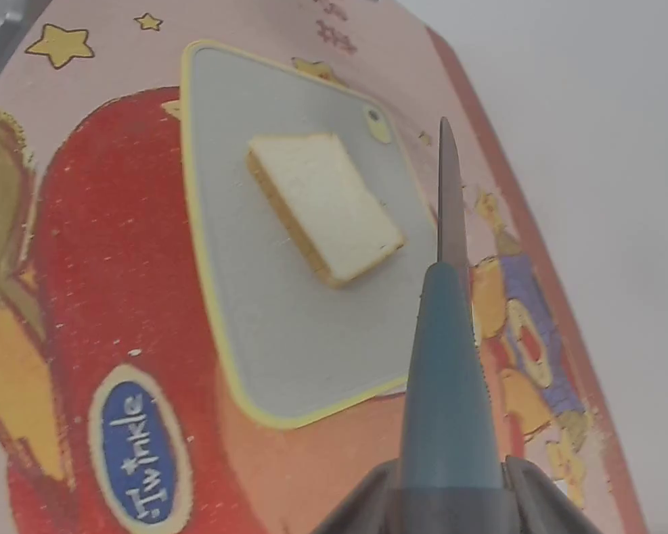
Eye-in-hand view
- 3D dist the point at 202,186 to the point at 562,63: 60 cm
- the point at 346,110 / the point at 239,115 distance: 11 cm
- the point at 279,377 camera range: 17 cm
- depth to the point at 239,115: 23 cm
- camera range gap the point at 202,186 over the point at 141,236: 3 cm
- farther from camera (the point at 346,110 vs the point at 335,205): the point at 346,110
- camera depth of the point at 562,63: 46 cm
